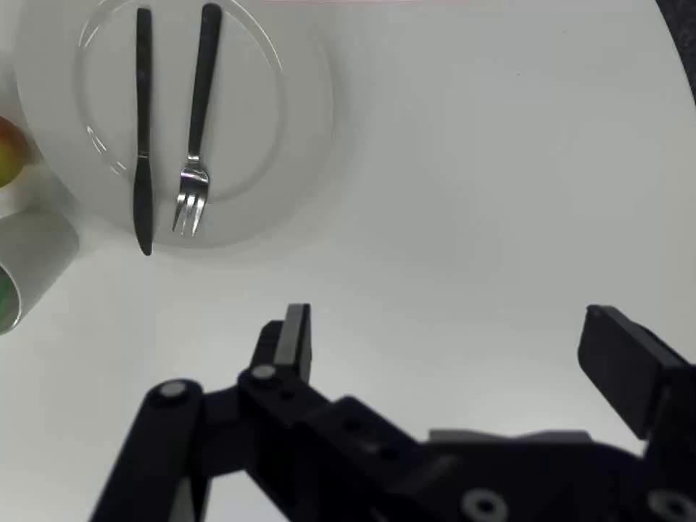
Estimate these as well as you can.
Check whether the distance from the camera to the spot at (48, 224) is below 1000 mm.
yep
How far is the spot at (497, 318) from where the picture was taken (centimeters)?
52.0
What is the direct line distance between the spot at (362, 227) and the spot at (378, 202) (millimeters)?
28
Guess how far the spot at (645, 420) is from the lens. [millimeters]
133
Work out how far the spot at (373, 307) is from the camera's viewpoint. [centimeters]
52.0
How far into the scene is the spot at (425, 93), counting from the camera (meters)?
0.429
